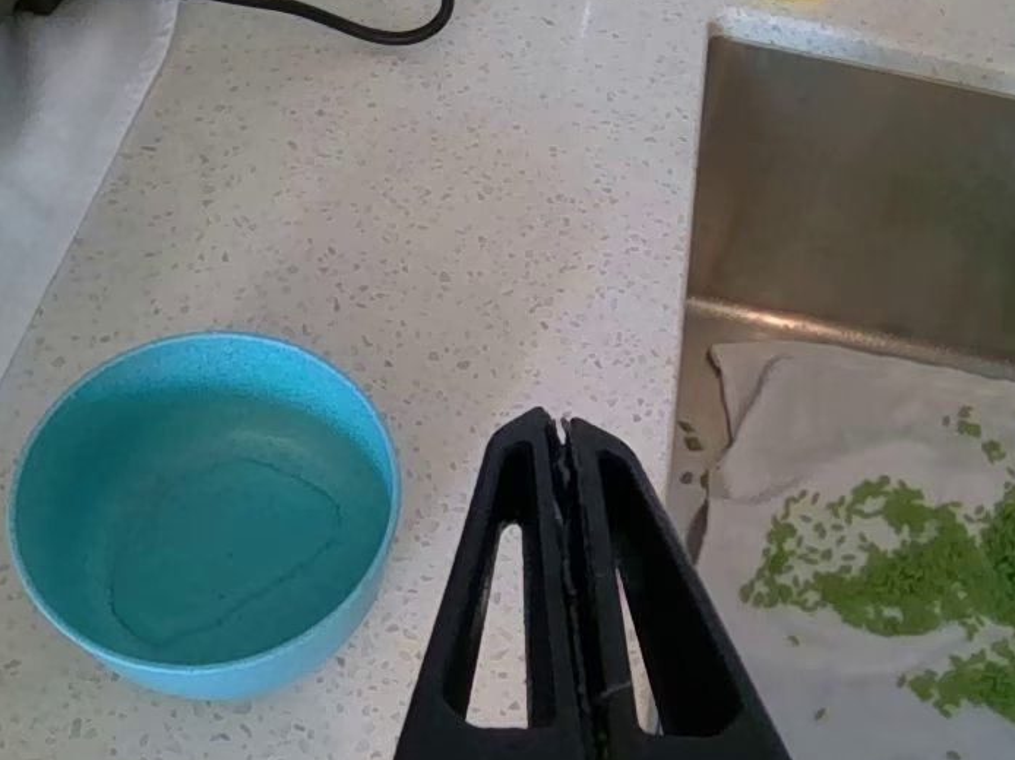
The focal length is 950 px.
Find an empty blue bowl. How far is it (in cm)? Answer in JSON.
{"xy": [204, 513], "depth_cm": 31.5}
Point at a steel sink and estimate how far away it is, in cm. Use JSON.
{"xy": [920, 252], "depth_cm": 59.1}
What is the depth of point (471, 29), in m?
0.462
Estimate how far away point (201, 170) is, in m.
0.401
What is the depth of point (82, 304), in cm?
36.3
